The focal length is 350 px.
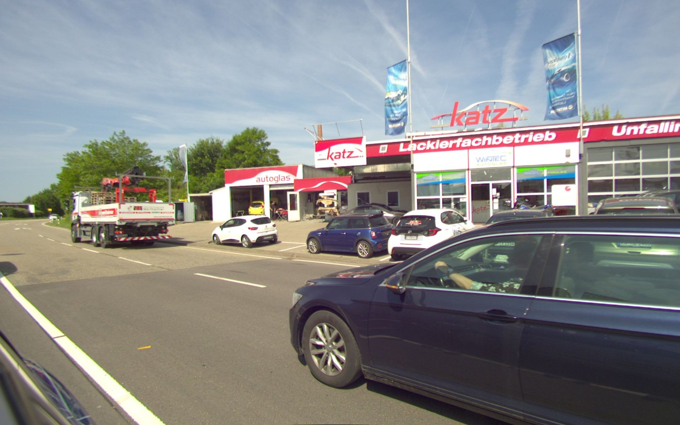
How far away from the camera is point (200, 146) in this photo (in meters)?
45.9

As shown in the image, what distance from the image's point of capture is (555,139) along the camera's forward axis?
16.5 metres

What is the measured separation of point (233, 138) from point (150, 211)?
30841 mm

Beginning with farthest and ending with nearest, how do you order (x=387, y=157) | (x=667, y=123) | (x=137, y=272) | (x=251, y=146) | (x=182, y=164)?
1. (x=251, y=146)
2. (x=182, y=164)
3. (x=387, y=157)
4. (x=667, y=123)
5. (x=137, y=272)

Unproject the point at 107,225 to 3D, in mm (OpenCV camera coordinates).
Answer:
(-10886, 667, 16913)

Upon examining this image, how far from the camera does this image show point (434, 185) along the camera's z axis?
18.4 m

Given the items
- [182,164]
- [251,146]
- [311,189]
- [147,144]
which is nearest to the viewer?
[311,189]

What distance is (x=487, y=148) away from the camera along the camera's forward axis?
57.1 ft

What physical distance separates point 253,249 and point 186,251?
3366mm

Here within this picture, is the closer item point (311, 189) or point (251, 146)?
point (311, 189)

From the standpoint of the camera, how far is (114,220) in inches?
630

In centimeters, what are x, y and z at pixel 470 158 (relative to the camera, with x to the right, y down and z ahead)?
(679, -258, 1764)

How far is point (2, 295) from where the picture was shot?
6.77 metres

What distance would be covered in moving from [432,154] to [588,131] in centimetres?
689

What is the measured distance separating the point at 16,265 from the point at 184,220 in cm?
635

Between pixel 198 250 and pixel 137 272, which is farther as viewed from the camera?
pixel 198 250

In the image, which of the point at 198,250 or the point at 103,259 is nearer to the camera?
the point at 103,259

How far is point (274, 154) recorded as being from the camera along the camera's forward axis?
4503 cm

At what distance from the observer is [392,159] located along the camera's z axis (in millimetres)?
23282

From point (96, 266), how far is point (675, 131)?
901 inches

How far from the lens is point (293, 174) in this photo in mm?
31277

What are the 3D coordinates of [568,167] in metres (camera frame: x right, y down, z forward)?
(10.97, -2.01, 16.53)

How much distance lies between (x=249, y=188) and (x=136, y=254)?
61.6 feet
